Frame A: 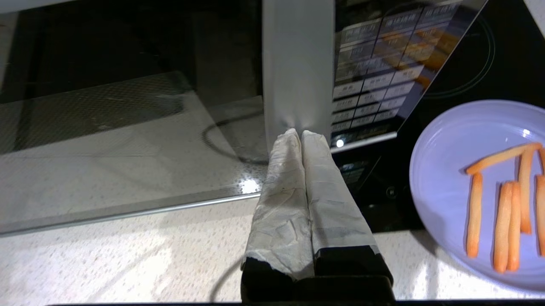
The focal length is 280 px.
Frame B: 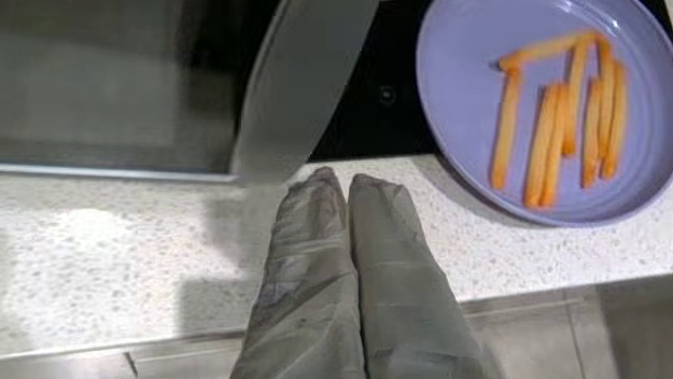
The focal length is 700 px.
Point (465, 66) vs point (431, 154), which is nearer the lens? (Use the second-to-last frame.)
Point (431, 154).
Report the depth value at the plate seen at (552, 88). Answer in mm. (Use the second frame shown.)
493 millimetres.
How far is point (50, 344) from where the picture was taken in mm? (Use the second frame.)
382 millimetres.
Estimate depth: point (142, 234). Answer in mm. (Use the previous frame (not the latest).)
339 millimetres.
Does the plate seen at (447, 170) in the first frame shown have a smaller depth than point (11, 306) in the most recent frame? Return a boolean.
True
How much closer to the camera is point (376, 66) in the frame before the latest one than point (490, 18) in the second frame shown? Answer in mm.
312 millimetres.
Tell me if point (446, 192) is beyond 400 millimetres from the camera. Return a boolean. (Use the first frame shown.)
False
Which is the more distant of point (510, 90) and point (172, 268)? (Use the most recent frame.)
Point (510, 90).
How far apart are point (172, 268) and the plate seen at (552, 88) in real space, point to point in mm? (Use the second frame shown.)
281 millimetres.
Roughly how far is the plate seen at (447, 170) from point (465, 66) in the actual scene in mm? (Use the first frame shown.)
156 millimetres.
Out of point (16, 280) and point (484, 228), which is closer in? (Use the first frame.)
Point (484, 228).
